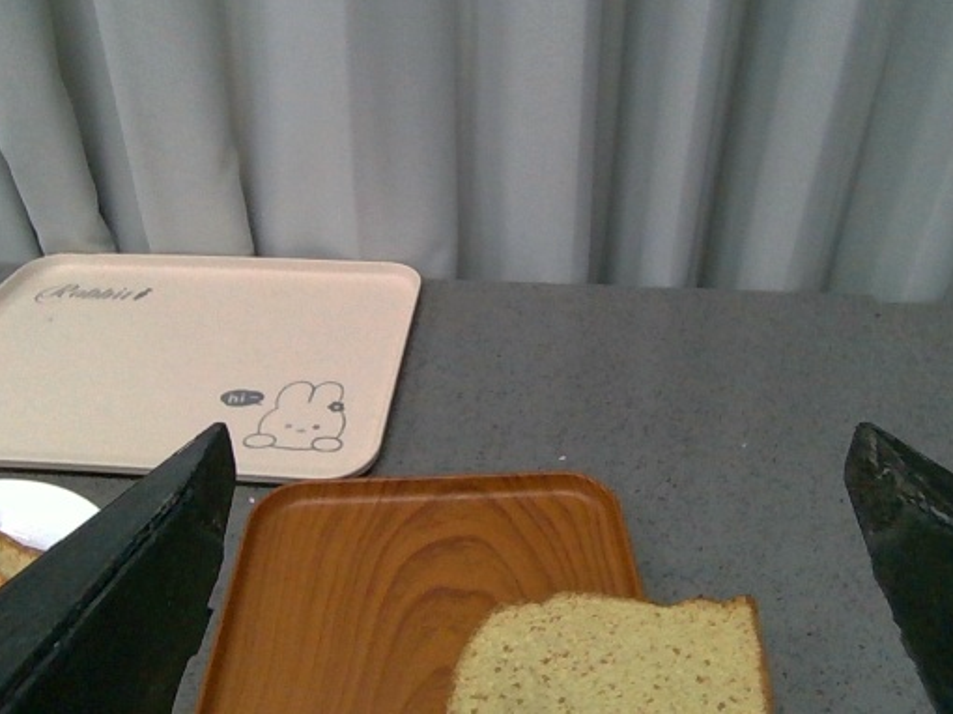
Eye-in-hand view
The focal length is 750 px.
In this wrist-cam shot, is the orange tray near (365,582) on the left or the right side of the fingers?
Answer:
Left.
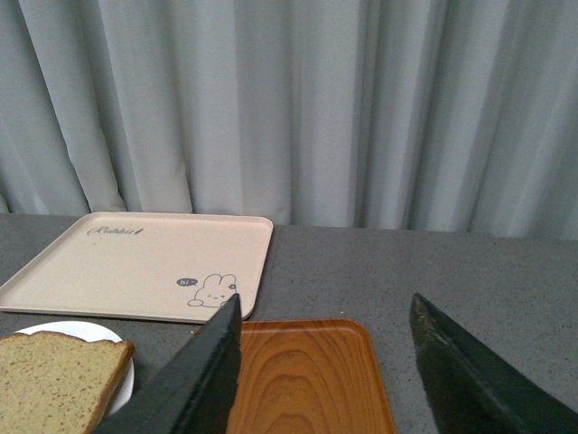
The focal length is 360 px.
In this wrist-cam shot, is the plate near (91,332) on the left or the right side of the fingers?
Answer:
Left.
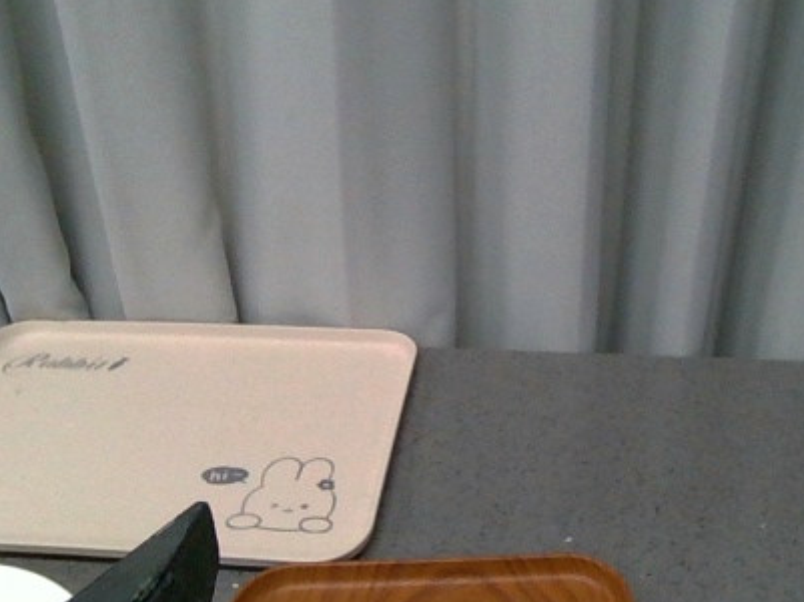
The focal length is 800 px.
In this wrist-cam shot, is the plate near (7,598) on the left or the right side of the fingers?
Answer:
Left.
